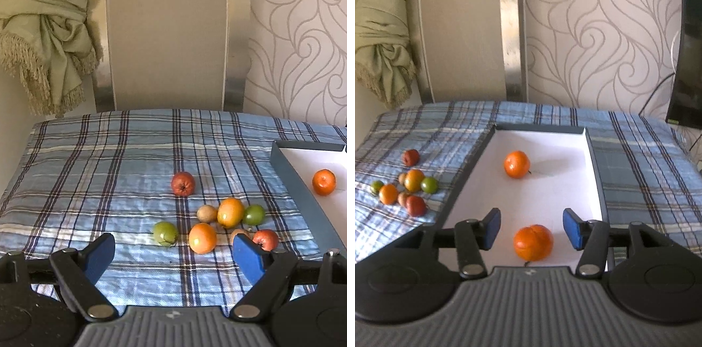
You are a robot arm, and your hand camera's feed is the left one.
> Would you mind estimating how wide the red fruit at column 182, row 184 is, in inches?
1.3 inches.
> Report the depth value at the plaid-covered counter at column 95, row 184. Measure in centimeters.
36.7 centimeters.
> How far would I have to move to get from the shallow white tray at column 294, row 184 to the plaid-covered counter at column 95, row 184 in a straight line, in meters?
0.294 meters.
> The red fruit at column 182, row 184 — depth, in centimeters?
33.3 centimeters.
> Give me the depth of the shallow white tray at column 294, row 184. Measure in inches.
12.8 inches.
